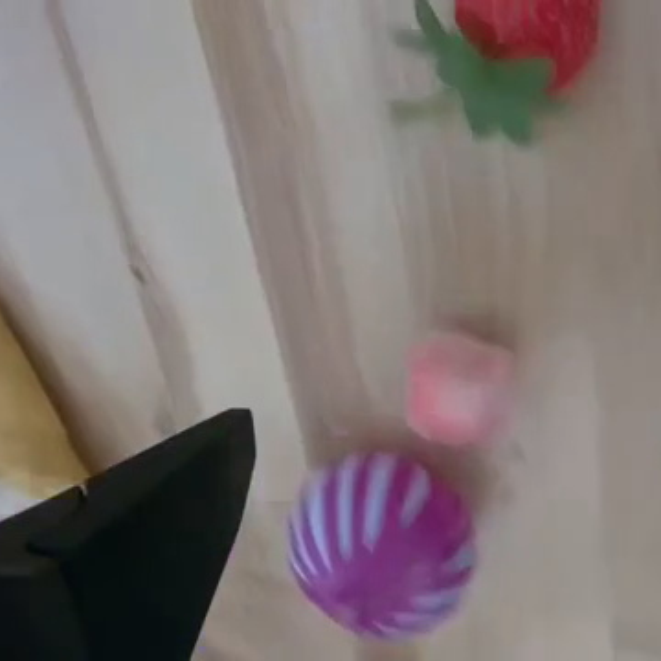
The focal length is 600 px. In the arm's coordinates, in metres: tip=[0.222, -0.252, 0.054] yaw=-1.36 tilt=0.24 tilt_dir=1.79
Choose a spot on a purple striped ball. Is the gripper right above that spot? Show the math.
Purple striped ball: at (380, 548)
Going straight down, the gripper lands at: (505, 333)
Offset right in the image: about -0.027 m
Offset up in the image: about -0.049 m
Image right, in the arm's axes = (cos(yaw), sin(yaw)) = (cos(-1.36), sin(-1.36)) = (0.209, -0.978)
Image up, in the arm's axes = (-sin(yaw), cos(yaw)) = (0.978, 0.209)
Move = offset right * image right + offset up * image up = -0.027 * (0.209, -0.978) + (-0.049) * (0.978, 0.209) = (-0.054, 0.016) m
New position = tip + move = (0.222, -0.252) + (-0.054, 0.016) = (0.168, -0.236) m
Length of the move = sqrt((-0.054)^2 + 0.016^2) = 0.056 m
Lined up (within 0.02 m)? 0.056 >= 0.02, so no
